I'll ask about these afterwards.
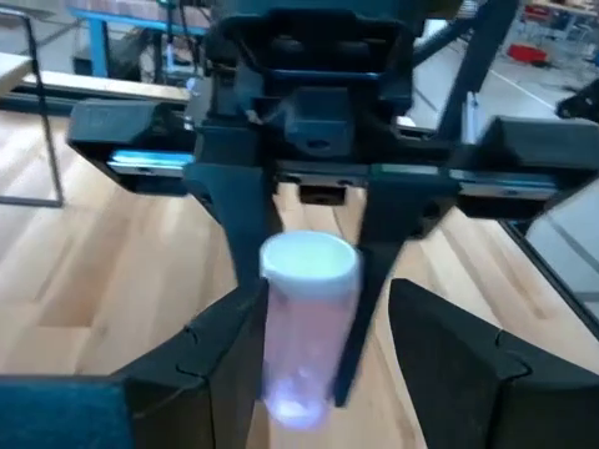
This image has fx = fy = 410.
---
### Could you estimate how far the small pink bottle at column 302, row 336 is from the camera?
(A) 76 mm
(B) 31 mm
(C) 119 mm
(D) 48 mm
C

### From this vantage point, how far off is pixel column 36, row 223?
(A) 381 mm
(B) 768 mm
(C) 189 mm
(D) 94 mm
A

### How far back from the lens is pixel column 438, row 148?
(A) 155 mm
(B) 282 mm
A

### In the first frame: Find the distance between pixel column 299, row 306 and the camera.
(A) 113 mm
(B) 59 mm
A

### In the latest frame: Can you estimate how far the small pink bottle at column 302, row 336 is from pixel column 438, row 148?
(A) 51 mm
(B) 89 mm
B

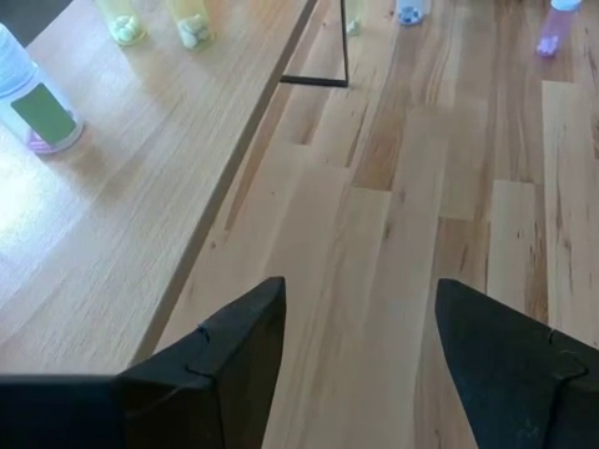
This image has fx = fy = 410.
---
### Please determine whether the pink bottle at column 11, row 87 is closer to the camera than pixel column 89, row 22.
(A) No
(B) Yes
B

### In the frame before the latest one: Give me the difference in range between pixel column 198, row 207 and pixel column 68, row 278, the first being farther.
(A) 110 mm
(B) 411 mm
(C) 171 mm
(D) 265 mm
A

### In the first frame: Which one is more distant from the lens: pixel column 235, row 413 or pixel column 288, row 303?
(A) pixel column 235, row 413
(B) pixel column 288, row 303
B

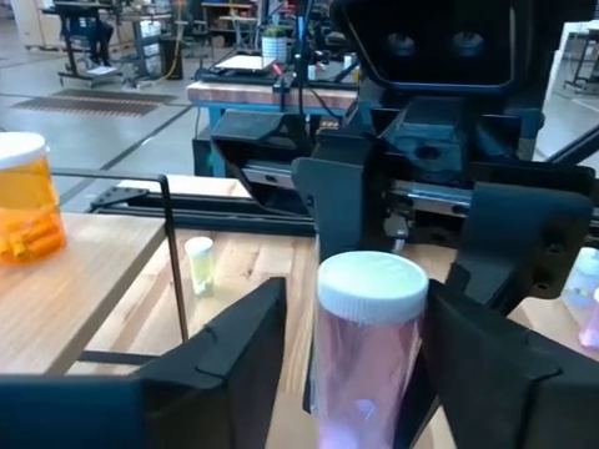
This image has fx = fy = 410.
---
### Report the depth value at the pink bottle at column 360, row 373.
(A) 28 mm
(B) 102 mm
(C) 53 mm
B

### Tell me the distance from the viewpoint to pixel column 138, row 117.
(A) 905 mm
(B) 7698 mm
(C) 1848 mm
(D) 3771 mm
D

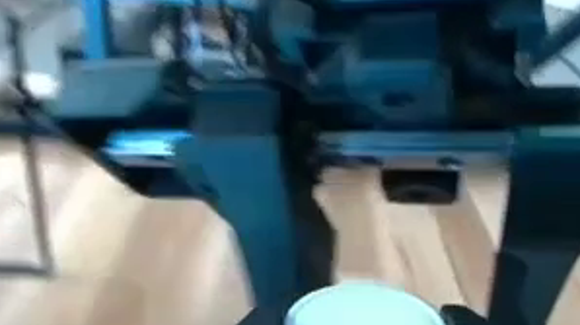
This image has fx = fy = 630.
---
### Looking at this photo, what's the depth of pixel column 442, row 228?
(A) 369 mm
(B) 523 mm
B

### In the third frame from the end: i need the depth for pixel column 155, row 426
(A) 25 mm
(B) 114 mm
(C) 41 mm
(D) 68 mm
C

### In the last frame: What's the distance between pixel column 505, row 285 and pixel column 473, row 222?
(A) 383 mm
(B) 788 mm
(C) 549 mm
A

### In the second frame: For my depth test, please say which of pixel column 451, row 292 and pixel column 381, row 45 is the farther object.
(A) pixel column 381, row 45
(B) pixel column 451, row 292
A

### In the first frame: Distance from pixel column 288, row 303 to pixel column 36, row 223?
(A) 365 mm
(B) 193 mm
A

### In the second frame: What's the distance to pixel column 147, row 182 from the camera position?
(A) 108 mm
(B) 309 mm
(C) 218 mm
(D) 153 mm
C

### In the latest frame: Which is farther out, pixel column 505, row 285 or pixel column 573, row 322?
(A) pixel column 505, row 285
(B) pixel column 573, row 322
B

